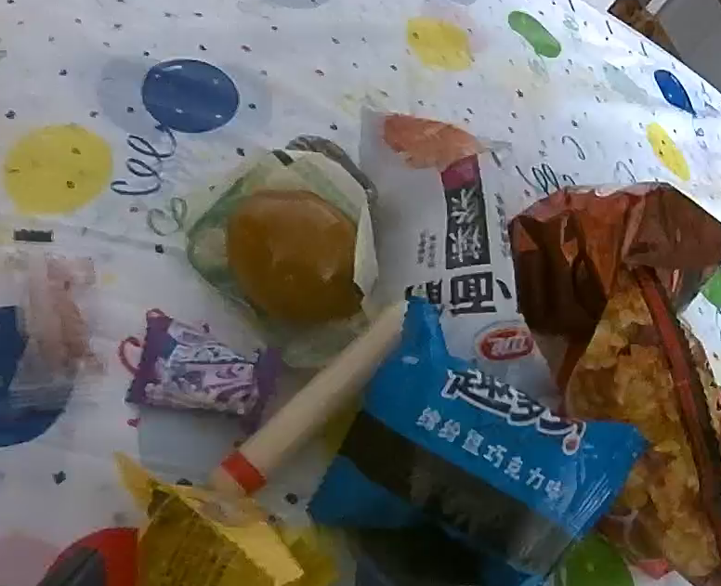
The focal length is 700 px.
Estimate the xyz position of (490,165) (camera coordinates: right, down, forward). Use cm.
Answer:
(4.2, -4.2, 22.1)

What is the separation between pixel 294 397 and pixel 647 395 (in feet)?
0.34

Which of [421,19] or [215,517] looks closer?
[215,517]

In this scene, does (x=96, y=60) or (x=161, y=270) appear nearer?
(x=161, y=270)

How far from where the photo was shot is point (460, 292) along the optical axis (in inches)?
8.16

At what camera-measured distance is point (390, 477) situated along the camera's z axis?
17.3cm

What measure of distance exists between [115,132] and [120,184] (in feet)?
0.08

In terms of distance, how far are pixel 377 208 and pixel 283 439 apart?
0.09 meters

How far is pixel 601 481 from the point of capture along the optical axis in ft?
0.58

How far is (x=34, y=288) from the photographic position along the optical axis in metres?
0.18

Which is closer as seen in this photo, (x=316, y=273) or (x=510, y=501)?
(x=510, y=501)

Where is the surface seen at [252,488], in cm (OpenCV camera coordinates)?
(-2.9, 5.2, 18.0)

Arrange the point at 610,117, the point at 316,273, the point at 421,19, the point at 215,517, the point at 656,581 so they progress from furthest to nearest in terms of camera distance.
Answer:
the point at 610,117 → the point at 421,19 → the point at 656,581 → the point at 316,273 → the point at 215,517

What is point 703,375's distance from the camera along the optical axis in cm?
19.0

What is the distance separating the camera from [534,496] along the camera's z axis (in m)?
0.17

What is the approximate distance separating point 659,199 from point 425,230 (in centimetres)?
8.7

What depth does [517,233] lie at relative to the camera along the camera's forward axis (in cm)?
25.6

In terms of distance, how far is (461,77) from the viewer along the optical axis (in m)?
0.35

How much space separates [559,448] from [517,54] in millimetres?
289

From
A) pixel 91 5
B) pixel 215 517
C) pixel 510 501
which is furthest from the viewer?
pixel 91 5

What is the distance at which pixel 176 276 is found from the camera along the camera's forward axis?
21.1 centimetres

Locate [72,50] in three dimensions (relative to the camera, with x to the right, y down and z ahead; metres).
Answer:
(-0.108, -0.099, 0.246)

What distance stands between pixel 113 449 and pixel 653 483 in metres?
0.15
